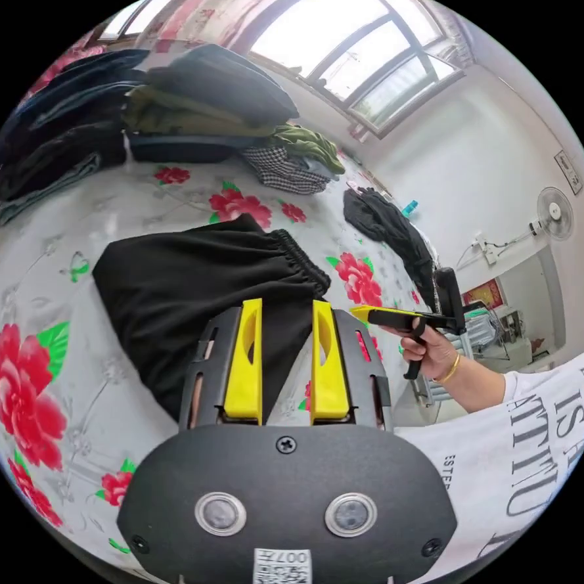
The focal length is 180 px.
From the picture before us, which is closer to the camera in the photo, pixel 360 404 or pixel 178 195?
pixel 360 404

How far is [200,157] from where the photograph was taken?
335 millimetres

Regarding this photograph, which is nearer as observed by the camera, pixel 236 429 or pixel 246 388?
pixel 236 429

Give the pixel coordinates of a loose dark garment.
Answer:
(387, 227)

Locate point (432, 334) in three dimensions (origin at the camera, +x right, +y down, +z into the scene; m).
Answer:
(0.218, 0.062, 0.233)

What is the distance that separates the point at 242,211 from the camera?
0.364 metres

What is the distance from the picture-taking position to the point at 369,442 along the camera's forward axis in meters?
0.043

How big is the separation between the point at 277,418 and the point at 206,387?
20.2 cm

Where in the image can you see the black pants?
(196, 286)

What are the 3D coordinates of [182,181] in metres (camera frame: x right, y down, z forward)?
(-0.224, -0.230, 0.303)

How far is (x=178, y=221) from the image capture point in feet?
0.859

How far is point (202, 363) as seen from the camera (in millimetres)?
74

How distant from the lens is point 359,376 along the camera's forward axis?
0.073 m

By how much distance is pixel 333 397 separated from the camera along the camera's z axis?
6.4 cm

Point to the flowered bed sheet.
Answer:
(52,349)

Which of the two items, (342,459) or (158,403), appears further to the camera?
(158,403)

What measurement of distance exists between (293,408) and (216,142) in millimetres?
520

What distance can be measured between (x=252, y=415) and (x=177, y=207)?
345mm

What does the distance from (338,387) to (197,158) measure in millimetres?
501

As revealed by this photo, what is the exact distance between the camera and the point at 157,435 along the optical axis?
0.126m
